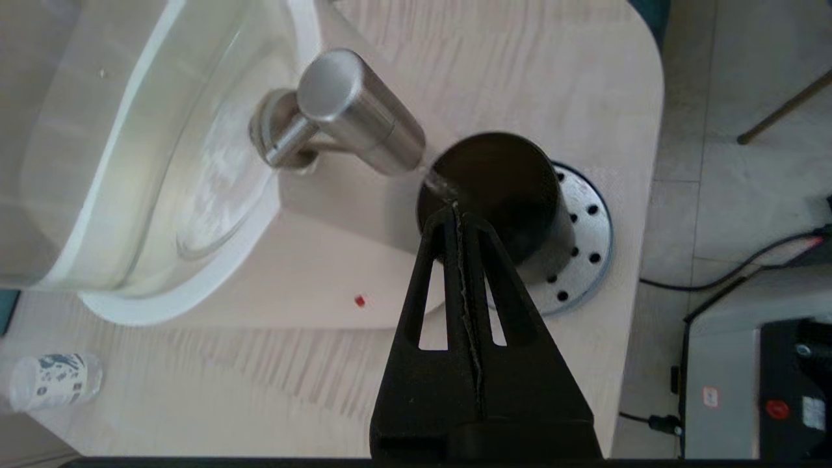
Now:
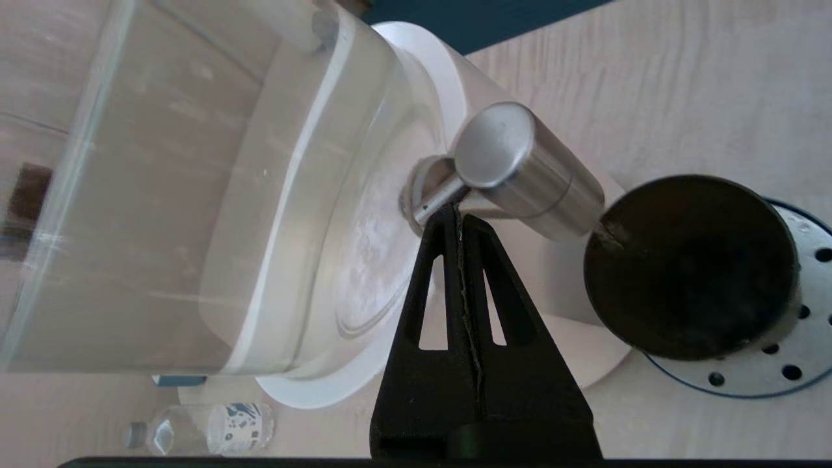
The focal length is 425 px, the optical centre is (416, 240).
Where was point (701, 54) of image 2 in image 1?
[536, 40]
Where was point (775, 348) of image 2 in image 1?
[554, 278]
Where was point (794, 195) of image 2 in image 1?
[585, 165]
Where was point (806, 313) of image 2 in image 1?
[576, 252]
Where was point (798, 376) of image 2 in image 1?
[566, 298]
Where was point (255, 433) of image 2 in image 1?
[77, 385]
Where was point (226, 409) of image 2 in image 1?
[38, 361]
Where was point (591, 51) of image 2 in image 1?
[452, 18]
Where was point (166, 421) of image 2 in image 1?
out of view
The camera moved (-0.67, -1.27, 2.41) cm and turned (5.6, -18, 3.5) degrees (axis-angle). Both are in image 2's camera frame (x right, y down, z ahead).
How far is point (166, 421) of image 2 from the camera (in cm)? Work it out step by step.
Match in image 1: out of view, so can't triangulate
Depth by eye ~ 57.9 cm
